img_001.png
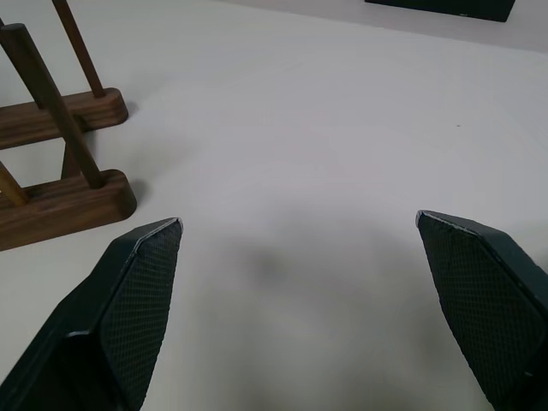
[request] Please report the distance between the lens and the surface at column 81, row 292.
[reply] I'd say 6.2 centimeters.
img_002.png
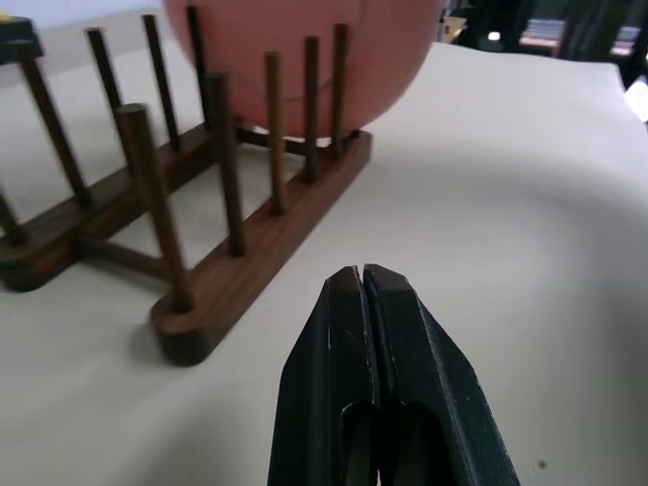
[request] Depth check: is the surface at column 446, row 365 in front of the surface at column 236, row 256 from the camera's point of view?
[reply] yes
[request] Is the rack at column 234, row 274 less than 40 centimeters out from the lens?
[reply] yes
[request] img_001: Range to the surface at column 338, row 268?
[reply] I'd say 14.9 centimeters.
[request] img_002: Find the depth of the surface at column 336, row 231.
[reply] Roughly 23.5 centimeters.
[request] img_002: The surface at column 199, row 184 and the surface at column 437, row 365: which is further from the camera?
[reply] The surface at column 199, row 184, by depth.
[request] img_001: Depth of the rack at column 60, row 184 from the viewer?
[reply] Depth: 17.8 centimeters.
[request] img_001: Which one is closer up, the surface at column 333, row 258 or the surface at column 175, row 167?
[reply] The surface at column 333, row 258 is closer.
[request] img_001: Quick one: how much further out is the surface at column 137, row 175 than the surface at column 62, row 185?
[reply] The gap is 4.2 centimeters.
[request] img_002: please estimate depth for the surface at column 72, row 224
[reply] It's roughly 20.3 centimeters from the lens.
